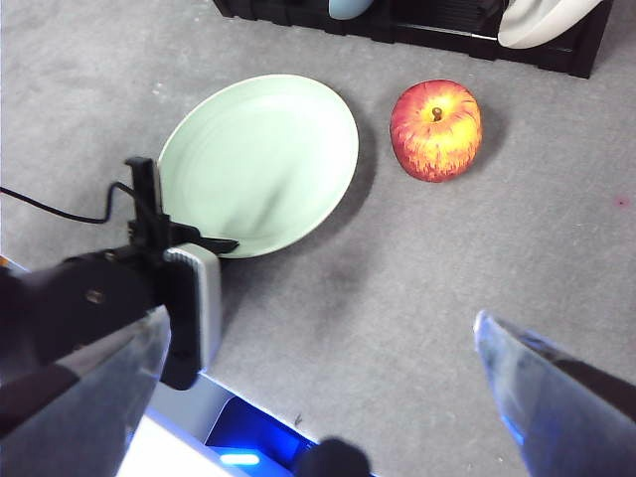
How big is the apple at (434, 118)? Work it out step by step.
Actual span ≈ 7.7 cm
Opposite edges: (429, 80), (443, 181)
Apparent span = √((443 − 429)² + (181 − 80)²) = 102 px
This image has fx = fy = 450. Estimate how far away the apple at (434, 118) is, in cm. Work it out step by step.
Depth = focal length × actual span ÷ apparent span = 450 × 7.7 ÷ 102 = 34.0 cm
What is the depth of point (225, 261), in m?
0.418
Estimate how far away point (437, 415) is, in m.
0.321
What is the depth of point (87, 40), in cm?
60.2
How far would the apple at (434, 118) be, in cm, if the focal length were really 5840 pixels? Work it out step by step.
Depth = focal length × actual span ÷ apparent span = 5840 × 7.7 ÷ 102 = 440.9 cm
